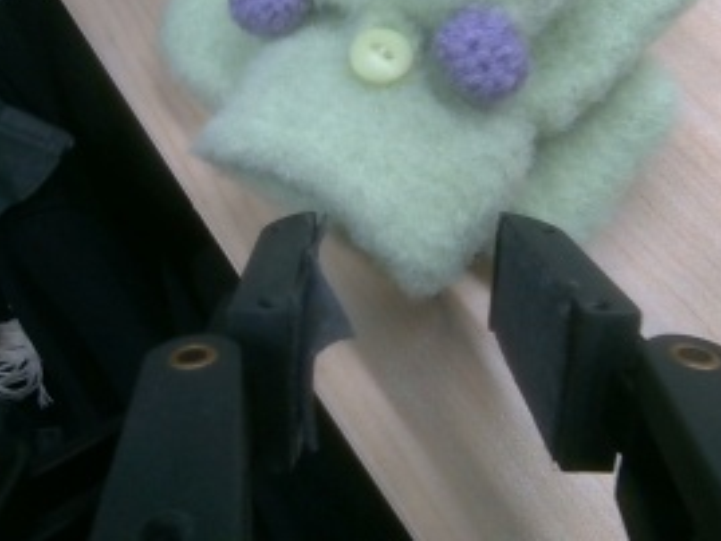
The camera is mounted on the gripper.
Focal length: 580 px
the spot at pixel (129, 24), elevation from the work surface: 0.0 cm.
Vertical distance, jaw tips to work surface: 2.0 cm.
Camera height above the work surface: 12.8 cm.
